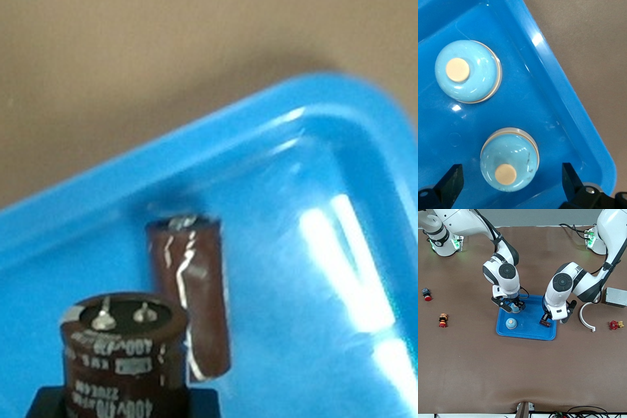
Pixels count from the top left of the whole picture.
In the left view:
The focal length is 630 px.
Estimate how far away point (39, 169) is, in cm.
25.6
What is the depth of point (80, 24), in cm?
24.5
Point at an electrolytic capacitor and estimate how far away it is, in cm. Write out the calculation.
Pixel: (119, 411)
Opposite edges: (67, 407), (188, 404)
Size in pixels = sqrt((188 - 67)^2 + (407 - 404)^2) = 121 px
True size: about 2.8 cm
Distance = focal length * true size / size in pixels = 630 * 2.8 / 121 = 14.6 cm
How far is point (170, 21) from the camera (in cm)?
24.4
